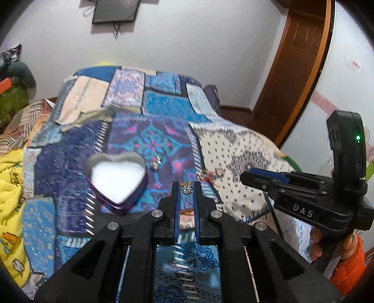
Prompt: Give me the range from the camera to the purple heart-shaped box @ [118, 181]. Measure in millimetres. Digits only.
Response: 189

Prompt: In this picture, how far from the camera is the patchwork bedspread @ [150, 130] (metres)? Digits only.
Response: 0.307

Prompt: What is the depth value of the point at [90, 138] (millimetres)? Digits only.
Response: 248

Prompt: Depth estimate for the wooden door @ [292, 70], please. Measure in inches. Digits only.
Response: 50.5

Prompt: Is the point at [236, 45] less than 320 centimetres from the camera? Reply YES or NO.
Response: YES

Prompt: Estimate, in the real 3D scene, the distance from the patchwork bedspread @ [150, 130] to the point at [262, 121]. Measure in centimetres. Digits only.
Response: 208.6

